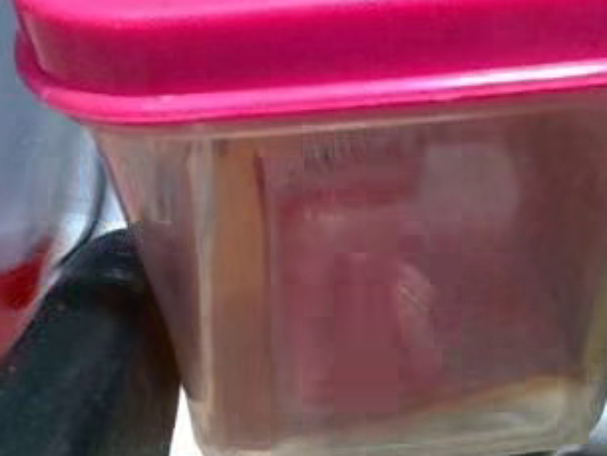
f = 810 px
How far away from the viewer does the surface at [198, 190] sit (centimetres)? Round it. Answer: 7 centimetres.
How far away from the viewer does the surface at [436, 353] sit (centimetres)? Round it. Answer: 9 centimetres.
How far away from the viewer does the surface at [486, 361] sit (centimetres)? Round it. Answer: 9 centimetres.
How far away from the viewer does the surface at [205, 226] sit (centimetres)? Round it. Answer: 7 centimetres.
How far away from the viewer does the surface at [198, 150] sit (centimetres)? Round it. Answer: 6 centimetres.
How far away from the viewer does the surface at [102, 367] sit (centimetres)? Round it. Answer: 7 centimetres.
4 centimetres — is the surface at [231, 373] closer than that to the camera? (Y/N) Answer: N.
